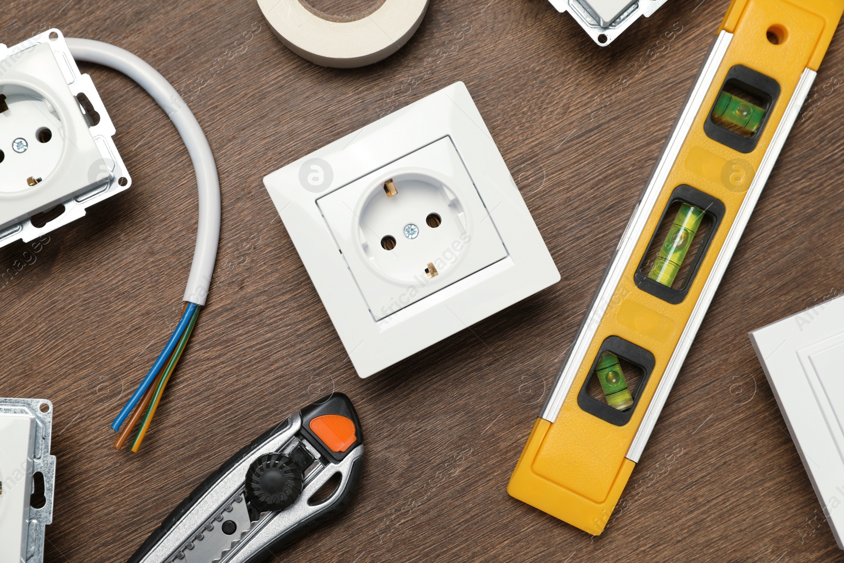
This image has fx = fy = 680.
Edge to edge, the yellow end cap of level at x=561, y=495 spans 4 centimeters.
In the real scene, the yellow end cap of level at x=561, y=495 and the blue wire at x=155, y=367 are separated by 16 centimeters, point to point.
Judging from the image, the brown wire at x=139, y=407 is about 6 centimeters long.
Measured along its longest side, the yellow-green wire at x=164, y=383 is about 6 centimeters.
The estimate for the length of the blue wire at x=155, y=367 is 6 centimeters.
